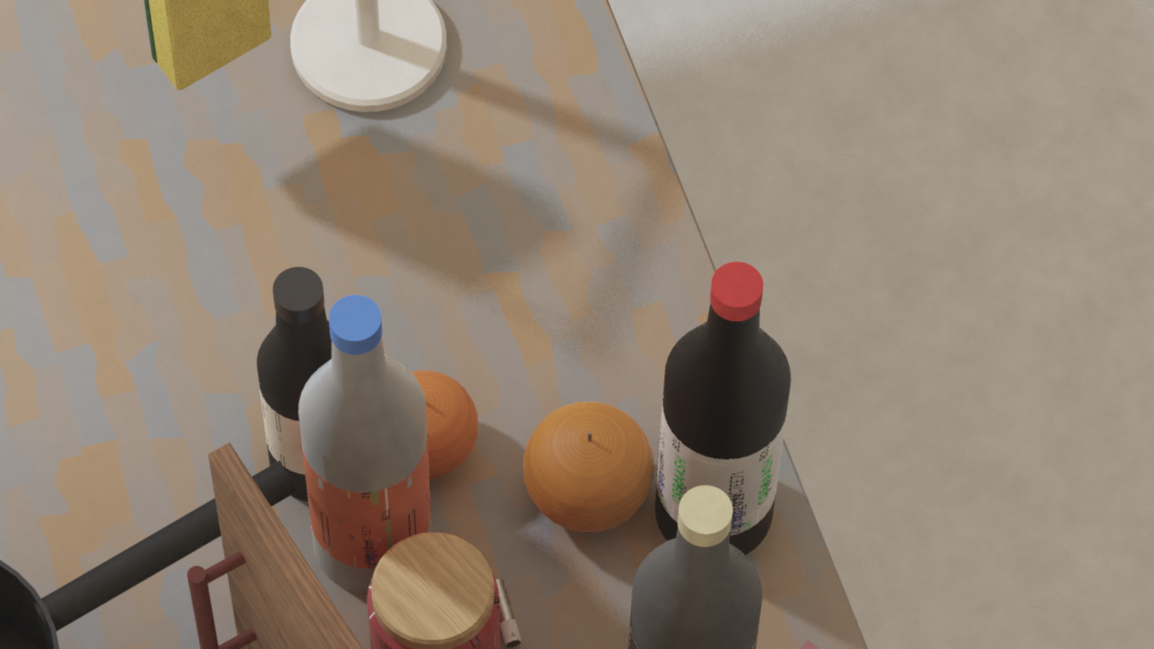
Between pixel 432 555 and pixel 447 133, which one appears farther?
pixel 447 133

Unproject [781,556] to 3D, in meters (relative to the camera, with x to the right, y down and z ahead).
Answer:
(0.131, 0.148, 2.464)

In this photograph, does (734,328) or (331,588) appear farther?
(331,588)

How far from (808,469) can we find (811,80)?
401 mm

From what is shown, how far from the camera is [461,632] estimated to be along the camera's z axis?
7.639 ft

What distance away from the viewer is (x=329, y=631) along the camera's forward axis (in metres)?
2.13

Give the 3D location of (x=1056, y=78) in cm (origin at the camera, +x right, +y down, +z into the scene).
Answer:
(44.4, -22.8, 357.7)

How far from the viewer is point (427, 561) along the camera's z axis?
2350 millimetres

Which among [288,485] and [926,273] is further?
[926,273]

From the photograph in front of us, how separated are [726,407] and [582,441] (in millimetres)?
157

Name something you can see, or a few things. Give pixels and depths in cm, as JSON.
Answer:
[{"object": "bottle", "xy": [724, 410], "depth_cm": 228.7}]

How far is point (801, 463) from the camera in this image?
3.39 metres

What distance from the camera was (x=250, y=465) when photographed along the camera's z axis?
98.01 inches

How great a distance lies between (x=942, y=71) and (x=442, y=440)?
4.118 ft

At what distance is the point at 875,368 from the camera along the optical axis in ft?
11.26

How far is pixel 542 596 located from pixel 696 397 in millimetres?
226

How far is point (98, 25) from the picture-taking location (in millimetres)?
2646

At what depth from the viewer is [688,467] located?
2.35m
